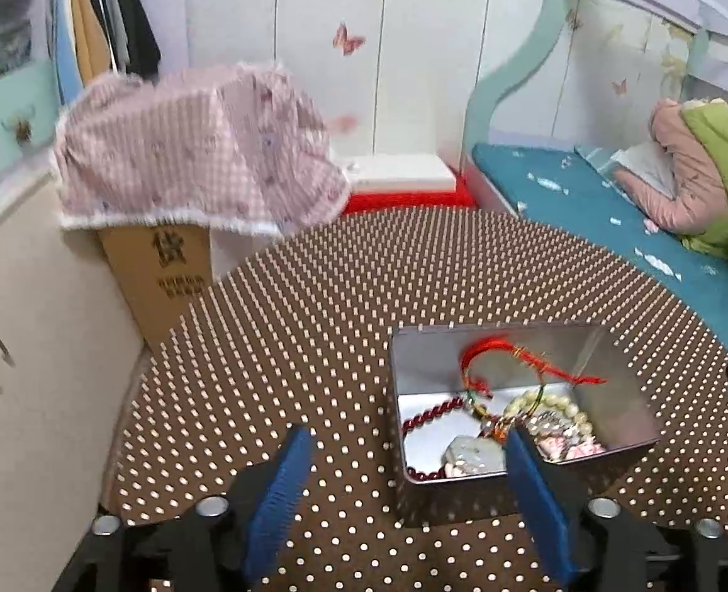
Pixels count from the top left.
> How far off is the silver metal tin seen at (621, 393) from whoever took this picture? No need to be exact.
Approximately 8 in.
> How distant is the round brown polka-dot table seen at (307, 356) from the pink checked cloth seen at (187, 154)? No need to be exact.
Approximately 28 in.
> Need the closer of the round brown polka-dot table seen at (307, 356) and the pink checked cloth seen at (187, 154) to the camera.
The round brown polka-dot table.
> the depth at point (375, 549)? No need to be exact.
Approximately 7 in.
> Now determine: point (336, 312) or point (173, 228), which is farther from the camera?
Point (173, 228).
> How far do you reckon point (336, 312) is from the silver metal tin seen at (621, 393)? No need to be exact.
Approximately 9 in.
> Point (423, 2) is how far from the camera? No need to be exact.
Approximately 45 in.
> Depth comparison between point (120, 106) and point (325, 54): which is farther?
Point (325, 54).
